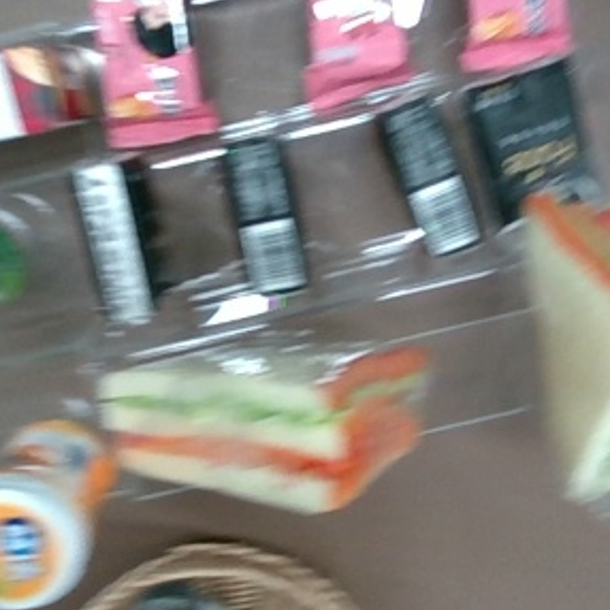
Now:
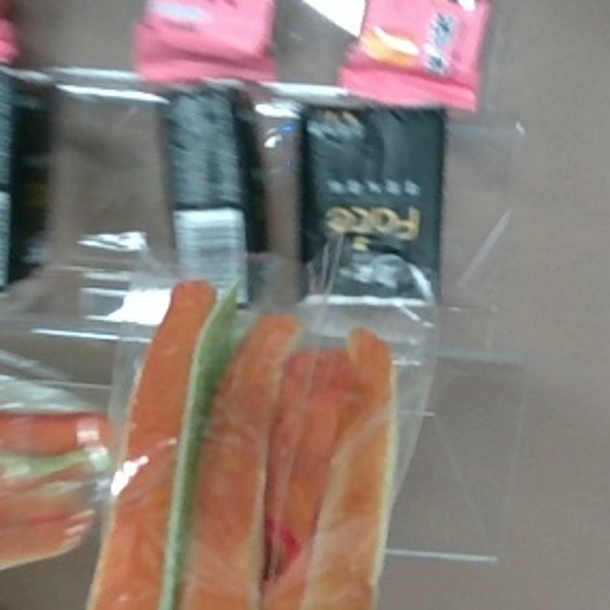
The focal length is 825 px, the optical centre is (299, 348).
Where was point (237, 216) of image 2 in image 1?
[456, 181]
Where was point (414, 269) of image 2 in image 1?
[579, 180]
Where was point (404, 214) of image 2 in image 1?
[563, 142]
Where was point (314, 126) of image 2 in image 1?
[480, 103]
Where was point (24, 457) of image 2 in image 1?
[387, 381]
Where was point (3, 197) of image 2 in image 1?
[289, 222]
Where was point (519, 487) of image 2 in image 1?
out of view
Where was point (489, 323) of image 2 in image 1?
out of view
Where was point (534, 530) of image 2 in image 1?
out of view
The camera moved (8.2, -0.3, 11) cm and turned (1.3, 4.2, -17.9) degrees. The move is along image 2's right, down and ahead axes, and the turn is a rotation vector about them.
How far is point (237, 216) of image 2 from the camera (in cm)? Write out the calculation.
Same point in image 1: (456, 181)
Lens distortion: small
Corrected for the turn = (456, 181) rotated by (-1.3, -4.2, 17.9) degrees = (434, 248)
Shift in x = 434 - 237 = 197 px
Pixels from centre = 434 - 299 = 135 px
Depth = (focal length * move right - pixels from centre * move ahead) / shift = (825 * 8.2 - 135 * 11) / 197 = (6765 - 1485) / 197 = 5280 / 197 = 26.8 cm
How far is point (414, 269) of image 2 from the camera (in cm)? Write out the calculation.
Same point in image 1: (579, 180)
Lens distortion: small
Corrected for the turn = (579, 180) rotated by (-1.3, -4.2, 17.9) degrees = (547, 285)
Shift in x = 547 - 414 = 133 px
Pixels from centre = 547 - 299 = 248 px
Depth = (focal length * move right - pixels from centre * move ahead) / shift = (825 * 8.2 - 248 * 11) / 133 = (6765 - 2728) / 133 = 4037 / 133 = 30.4 cm
